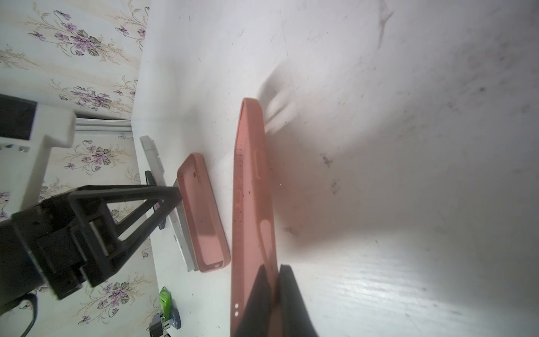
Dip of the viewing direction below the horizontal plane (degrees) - 42°
